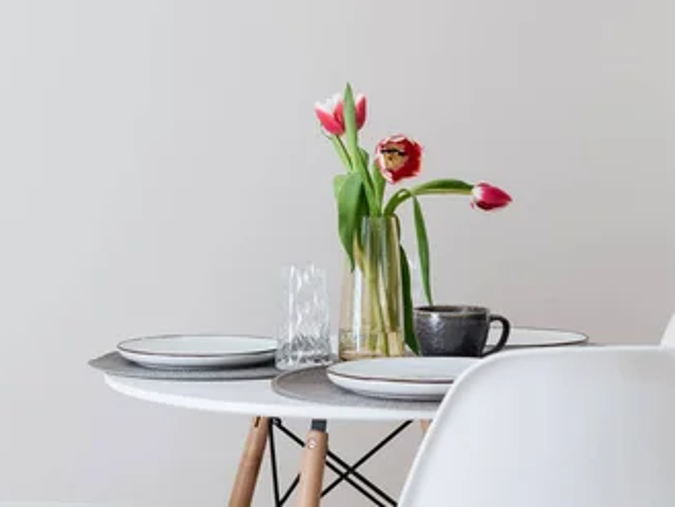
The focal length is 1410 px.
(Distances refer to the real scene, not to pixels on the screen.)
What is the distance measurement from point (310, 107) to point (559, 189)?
62 centimetres

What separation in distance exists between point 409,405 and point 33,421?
1.35 metres

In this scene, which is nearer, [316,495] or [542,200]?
[316,495]

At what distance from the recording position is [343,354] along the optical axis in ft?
7.00

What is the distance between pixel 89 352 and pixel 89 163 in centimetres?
39

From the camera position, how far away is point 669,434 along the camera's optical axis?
143 centimetres

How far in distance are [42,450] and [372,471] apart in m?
0.71

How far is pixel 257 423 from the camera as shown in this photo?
230cm

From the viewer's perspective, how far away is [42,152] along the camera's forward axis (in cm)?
285

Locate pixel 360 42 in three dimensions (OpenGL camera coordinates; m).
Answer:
(0.05, 0.46, -3.05)

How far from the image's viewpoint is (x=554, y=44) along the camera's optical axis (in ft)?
10.6

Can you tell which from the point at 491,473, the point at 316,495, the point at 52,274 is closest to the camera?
the point at 491,473

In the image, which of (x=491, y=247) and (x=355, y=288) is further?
(x=491, y=247)

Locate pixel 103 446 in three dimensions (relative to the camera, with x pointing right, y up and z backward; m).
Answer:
(-0.48, -0.40, -2.90)

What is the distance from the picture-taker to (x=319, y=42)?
3.03 metres

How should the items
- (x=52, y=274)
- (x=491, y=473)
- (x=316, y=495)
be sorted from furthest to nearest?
(x=52, y=274), (x=316, y=495), (x=491, y=473)

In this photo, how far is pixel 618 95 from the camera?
3.27 metres

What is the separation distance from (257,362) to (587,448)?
2.71 feet

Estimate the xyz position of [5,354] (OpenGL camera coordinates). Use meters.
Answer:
(-0.67, -0.20, -2.83)

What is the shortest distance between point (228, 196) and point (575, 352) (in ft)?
5.49

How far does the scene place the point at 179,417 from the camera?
2950 mm

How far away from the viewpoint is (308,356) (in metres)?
2.15

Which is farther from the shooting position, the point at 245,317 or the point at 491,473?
the point at 245,317
